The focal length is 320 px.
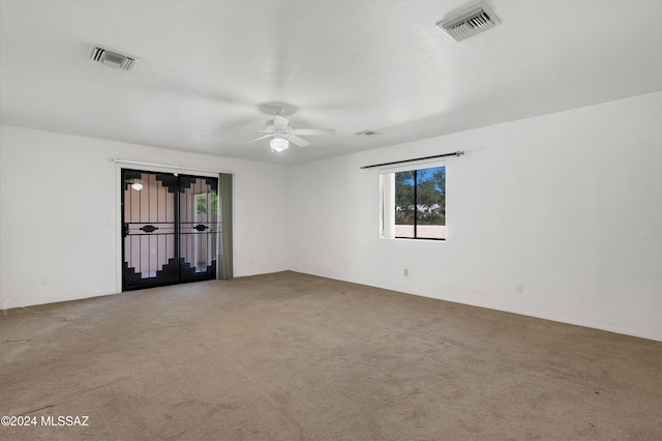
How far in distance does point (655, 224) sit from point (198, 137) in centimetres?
607

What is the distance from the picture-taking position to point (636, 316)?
3.51m

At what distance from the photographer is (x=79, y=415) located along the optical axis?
210cm

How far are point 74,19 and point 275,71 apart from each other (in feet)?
4.62

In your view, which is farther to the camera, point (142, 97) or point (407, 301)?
point (407, 301)

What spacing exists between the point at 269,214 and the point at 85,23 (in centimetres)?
560

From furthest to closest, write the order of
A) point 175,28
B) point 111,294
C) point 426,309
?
point 111,294 → point 426,309 → point 175,28

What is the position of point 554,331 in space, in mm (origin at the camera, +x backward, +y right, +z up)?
(-3631, 2556, -1269)

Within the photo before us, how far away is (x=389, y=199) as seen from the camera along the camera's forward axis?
6020 millimetres

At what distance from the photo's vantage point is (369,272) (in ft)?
20.2

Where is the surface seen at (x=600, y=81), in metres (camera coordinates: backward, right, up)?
(-3.10, 2.63, 1.36)

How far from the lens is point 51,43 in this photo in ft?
7.84

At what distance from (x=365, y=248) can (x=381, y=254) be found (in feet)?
1.27

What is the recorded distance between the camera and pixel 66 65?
2.73 m

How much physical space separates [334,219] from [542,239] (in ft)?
12.5

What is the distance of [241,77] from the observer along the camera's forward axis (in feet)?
9.67

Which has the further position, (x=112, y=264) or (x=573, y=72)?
(x=112, y=264)

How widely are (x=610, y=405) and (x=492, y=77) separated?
9.16ft

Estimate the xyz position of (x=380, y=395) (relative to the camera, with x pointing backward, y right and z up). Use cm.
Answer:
(-233, 36, -128)

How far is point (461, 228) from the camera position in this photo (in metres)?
4.87

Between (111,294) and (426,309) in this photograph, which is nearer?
(426,309)

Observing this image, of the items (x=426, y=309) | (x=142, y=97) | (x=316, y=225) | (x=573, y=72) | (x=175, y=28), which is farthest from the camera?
(x=316, y=225)

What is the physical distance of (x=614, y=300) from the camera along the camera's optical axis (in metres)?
3.64
